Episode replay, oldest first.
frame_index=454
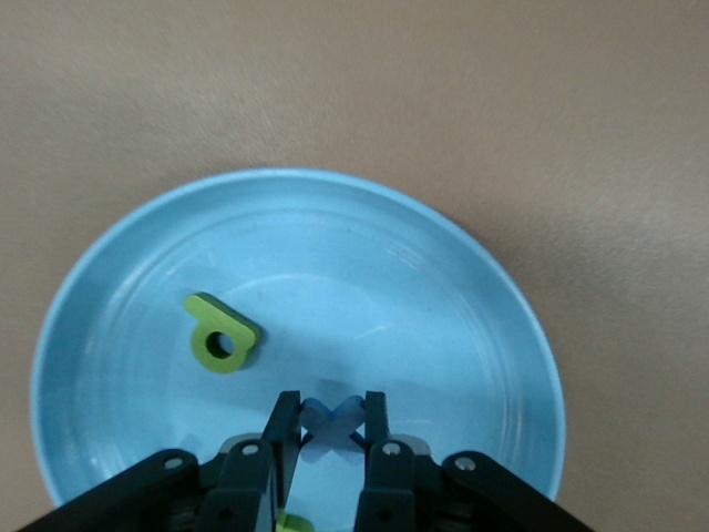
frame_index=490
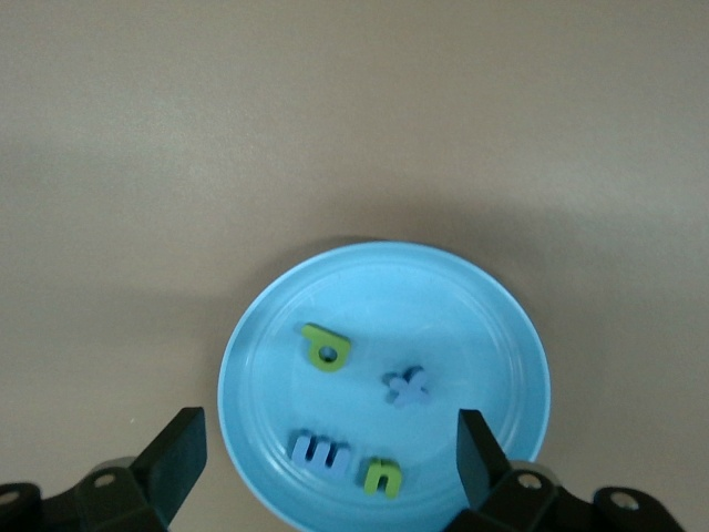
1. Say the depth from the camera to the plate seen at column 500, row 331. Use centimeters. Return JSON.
{"value_cm": 26.6}
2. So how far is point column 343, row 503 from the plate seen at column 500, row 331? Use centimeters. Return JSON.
{"value_cm": 15.6}
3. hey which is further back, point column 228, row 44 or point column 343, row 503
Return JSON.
{"value": "point column 343, row 503"}
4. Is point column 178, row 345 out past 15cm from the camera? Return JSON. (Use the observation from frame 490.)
{"value": true}
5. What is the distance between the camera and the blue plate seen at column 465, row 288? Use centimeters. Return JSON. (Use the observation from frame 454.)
{"value_cm": 15.9}
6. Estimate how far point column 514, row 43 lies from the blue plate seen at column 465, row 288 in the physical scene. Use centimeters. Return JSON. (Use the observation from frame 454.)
{"value_cm": 9.1}
